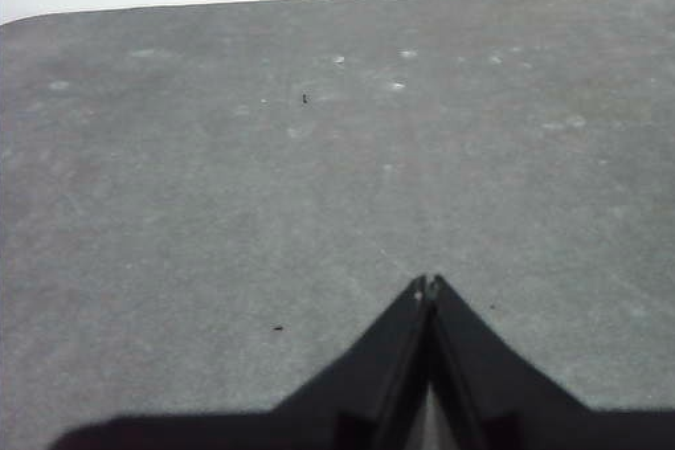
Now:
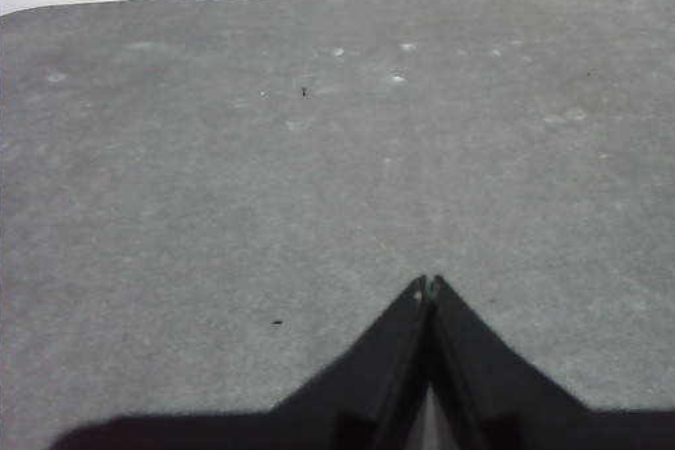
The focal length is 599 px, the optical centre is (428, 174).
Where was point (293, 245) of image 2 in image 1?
[293, 252]
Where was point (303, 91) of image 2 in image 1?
[304, 99]
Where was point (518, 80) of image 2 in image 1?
[517, 86]
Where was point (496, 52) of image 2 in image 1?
[496, 59]
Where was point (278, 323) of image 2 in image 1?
[279, 329]
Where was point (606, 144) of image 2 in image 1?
[606, 151]
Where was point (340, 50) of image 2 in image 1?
[341, 58]
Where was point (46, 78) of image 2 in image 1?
[49, 86]
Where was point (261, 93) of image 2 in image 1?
[262, 100]
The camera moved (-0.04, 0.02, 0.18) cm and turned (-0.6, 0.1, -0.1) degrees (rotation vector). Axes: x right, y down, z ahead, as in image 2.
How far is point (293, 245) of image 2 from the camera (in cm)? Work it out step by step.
Match in image 1: (293, 252)
Lens distortion: small
With the camera's turn undone = (293, 252) rotated by (0.6, -0.1, 0.1) degrees = (292, 245)
Parallax in x = 292 - 293 = -1 px, too small to triangulate
Estimated depth ~ 32.8 cm
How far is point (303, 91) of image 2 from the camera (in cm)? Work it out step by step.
Match in image 1: (304, 99)
Lens distortion: small
With the camera's turn undone = (304, 99) rotated by (0.6, -0.1, 0.1) degrees = (303, 92)
Parallax in y = 92 - 91 = 1 px, too small to triangulate
Estimated depth ~ 49.1 cm
